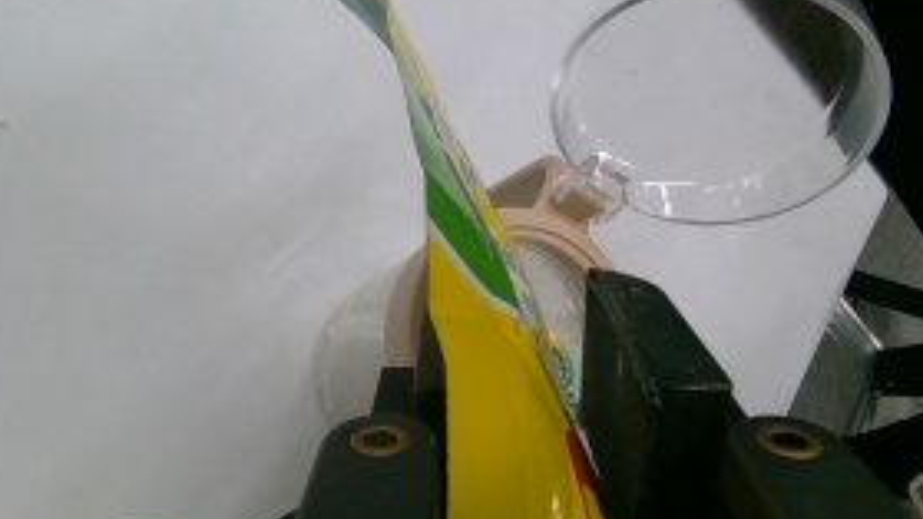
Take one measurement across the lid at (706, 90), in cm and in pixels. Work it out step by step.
Physical size ≈ 7.9 cm
Edge pixels: (559, 149), (873, 24)
Apparent size = √((873 - 559)² + (149 - 24)²) = 338 px
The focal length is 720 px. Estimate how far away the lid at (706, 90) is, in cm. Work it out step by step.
Depth = focal length · physical size / apparent size = 720 · 7.9 / 338 = 16.8 cm
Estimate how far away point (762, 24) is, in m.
0.168
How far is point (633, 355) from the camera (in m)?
0.085
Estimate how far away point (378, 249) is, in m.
0.291
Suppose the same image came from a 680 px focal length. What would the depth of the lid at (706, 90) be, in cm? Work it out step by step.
Depth = focal length · physical size / apparent size = 680 · 7.9 / 338 = 15.9 cm
